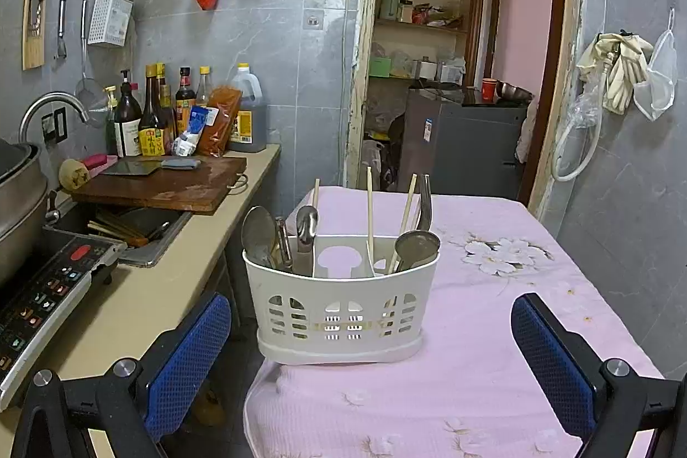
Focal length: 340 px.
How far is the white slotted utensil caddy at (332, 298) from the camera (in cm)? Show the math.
Actual span ≈ 17.2 cm
Edge pixels: (253, 301), (428, 296)
Span in pixels = sqrt((428 - 253)^2 + (301 - 296)^2) = 175 px
Depth = focal length * actual span / span in pixels = 340 * 17.2 / 175 = 33.4 cm
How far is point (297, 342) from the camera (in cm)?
31.9
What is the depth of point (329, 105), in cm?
98.6
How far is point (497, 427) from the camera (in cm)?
24.5
